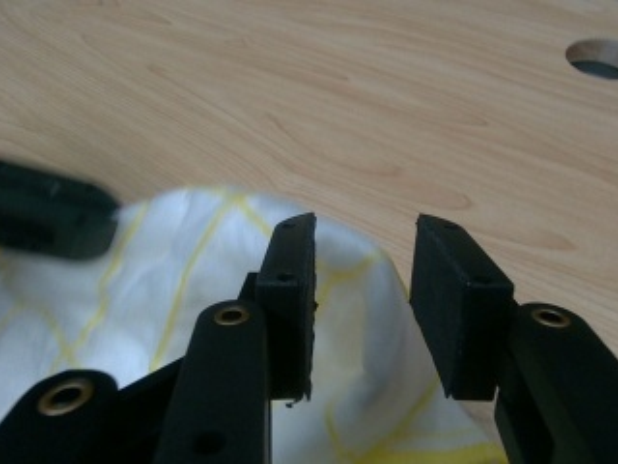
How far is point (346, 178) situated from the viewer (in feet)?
0.762

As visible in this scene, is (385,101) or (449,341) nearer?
(449,341)

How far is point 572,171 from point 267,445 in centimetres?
23.2

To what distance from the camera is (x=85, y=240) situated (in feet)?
0.480

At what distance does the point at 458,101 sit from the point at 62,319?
0.250 metres

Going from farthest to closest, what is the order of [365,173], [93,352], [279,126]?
1. [279,126]
2. [365,173]
3. [93,352]

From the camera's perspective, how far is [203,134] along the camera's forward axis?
0.268 metres

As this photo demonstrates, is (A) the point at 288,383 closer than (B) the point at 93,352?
Yes

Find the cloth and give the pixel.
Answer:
(205,290)

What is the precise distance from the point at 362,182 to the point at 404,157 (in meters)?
0.031

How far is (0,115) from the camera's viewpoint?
0.997 feet

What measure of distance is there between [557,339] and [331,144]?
201 millimetres

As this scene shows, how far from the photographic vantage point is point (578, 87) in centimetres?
25.9

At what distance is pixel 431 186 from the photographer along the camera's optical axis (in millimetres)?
223

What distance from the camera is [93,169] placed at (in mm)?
259

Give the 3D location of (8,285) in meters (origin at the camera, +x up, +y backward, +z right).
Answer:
(-0.026, -0.209, -0.146)

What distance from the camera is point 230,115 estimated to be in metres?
0.277

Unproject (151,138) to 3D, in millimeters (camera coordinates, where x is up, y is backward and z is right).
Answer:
(60, -271, -100)
